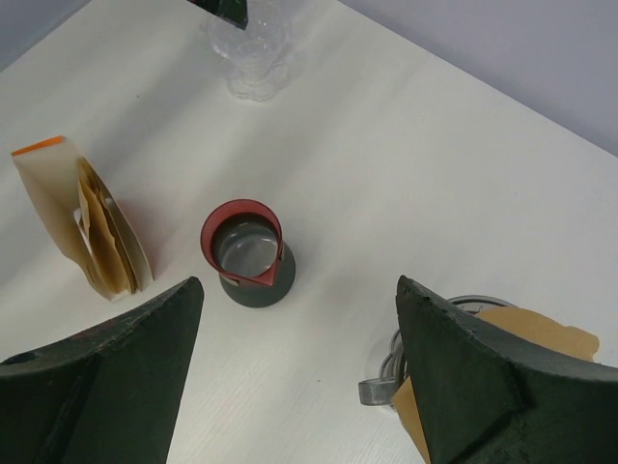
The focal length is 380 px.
**Question:** Given the point at [547, 291] and the point at [159, 112], return the one closer to the camera. Tell me briefly.
**Answer:** The point at [547, 291].

**Question:** How far off is the point at [194, 304] from whoever took this picture? Tell me briefly.
**Answer:** 136 millimetres, roughly.

**Question:** distance from camera to the point at [197, 267]? Answer in a sentence.
**Answer:** It's roughly 454 millimetres from the lens.

**Question:** Work out which of the point at [350, 380] and the point at [406, 327] is closer to the camera. Answer in a sentence.
**Answer:** It's the point at [406, 327].

**Question:** Let me know the depth of the point at [354, 426]. Tell me briefly.
**Answer:** Close to 400 millimetres.

**Question:** Judging from the image, how far is the point at [194, 304] from the point at [547, 291]? Answer in a sentence.
**Answer:** The distance is about 455 millimetres.

**Question:** What is the Euclidean distance between the point at [406, 327] and the point at [350, 380]? Tell me briefly.
**Answer:** Roughly 308 millimetres in a straight line.

